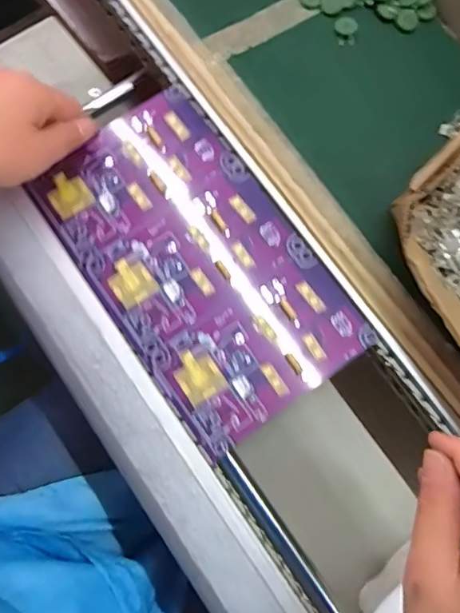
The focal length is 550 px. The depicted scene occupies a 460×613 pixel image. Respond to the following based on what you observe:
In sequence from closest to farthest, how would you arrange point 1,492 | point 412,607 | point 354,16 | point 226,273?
point 412,607, point 226,273, point 354,16, point 1,492

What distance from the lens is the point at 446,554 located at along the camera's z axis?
0.247 m

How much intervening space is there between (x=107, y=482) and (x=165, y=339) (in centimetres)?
20.7

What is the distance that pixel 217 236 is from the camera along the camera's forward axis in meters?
0.404

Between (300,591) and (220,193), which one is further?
(220,193)

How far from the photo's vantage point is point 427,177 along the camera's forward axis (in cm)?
32.9

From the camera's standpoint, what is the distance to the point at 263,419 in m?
0.373

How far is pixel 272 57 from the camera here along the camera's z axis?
17.08 inches

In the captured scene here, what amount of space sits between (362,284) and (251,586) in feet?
0.686

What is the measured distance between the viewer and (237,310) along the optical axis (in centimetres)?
39.2

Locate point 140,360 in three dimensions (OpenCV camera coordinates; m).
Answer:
(-0.062, 0.038, 0.383)

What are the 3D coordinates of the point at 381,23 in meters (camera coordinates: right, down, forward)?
(0.121, -0.227, 0.445)

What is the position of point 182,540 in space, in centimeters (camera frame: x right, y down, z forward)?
(-3.0, 14.6, 34.1)

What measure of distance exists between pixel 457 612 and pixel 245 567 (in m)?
0.139

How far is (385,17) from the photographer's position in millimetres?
447

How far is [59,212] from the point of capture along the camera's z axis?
40.6 centimetres

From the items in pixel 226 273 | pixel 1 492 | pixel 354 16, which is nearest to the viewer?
pixel 226 273

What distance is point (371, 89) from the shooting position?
43.8 centimetres

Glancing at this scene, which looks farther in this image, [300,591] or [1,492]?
[1,492]

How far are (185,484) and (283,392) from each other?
90mm

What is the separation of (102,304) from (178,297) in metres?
0.055

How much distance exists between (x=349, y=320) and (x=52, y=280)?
211 mm

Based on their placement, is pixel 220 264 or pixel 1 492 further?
pixel 1 492
